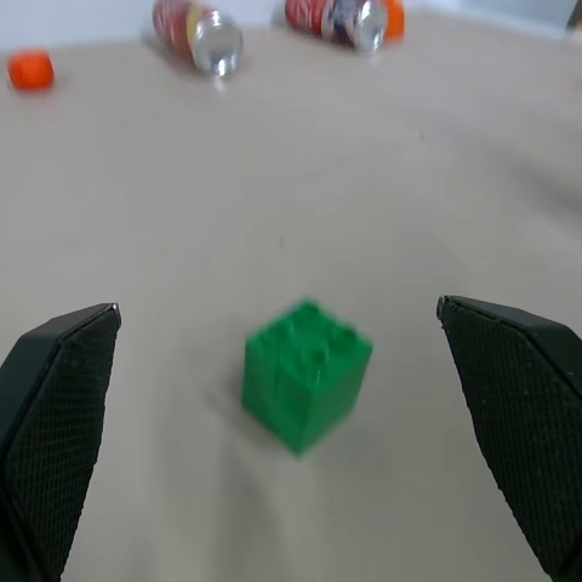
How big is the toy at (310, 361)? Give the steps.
Real span ~ 4.6 cm
Opposite edges: (259, 419), (343, 325)
Span in pixels = sqrt((343 - 259)**2 + (419 - 325)**2) = 126 px
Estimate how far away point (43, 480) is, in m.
0.064
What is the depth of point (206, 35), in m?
0.447
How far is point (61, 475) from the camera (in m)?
0.069
